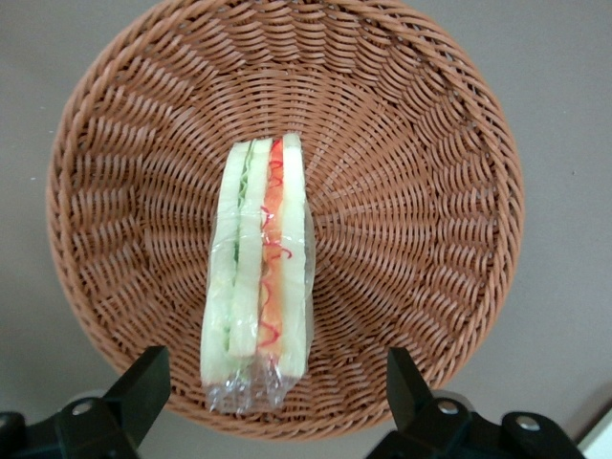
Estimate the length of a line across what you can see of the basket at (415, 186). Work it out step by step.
Actual size ≈ 29.0 cm
Edge pixels: (48, 219), (522, 219)
Size in the image = 522 − 48 = 474 px
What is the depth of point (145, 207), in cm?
26.6
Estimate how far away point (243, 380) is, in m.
0.167
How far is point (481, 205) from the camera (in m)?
0.233
